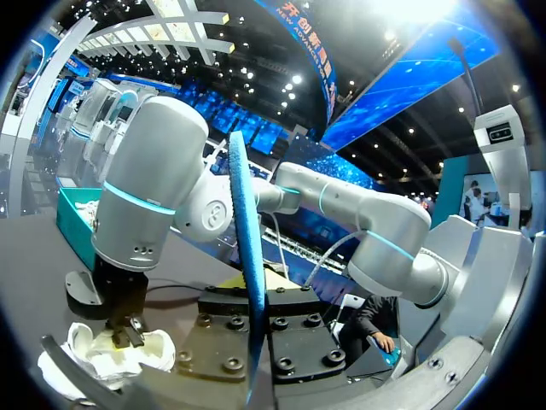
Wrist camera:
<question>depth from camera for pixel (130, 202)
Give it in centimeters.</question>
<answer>approximately 13.2 centimeters</answer>
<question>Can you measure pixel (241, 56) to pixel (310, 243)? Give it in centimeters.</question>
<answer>approximately 545.2 centimeters</answer>
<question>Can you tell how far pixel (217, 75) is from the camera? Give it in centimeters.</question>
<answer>approximately 529.6 centimeters</answer>
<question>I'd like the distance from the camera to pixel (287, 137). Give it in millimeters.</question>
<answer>approximately 6623 millimeters</answer>
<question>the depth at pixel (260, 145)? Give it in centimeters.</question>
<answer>approximately 659.2 centimeters</answer>
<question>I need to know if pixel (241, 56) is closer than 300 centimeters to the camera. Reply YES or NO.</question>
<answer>NO</answer>
